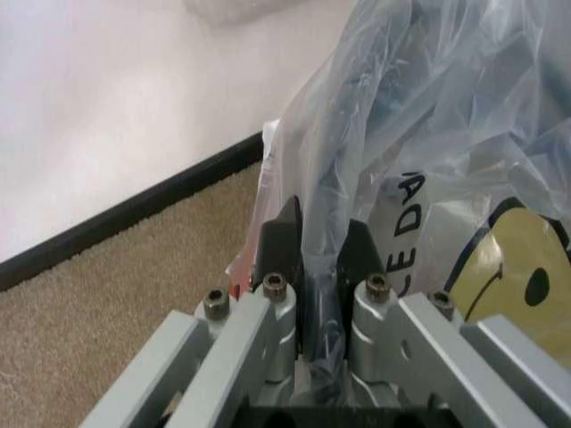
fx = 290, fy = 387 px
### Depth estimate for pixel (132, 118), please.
approximately 35.2 cm

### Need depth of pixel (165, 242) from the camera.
approximately 47.3 cm

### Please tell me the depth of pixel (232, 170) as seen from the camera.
approximately 49.4 cm

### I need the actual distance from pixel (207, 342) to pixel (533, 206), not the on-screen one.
approximately 18.4 cm

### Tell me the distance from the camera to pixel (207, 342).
approximately 8.4 cm

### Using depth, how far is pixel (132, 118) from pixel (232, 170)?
approximately 17.5 cm

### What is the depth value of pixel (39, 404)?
approximately 41.1 cm

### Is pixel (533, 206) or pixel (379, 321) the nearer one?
pixel (379, 321)

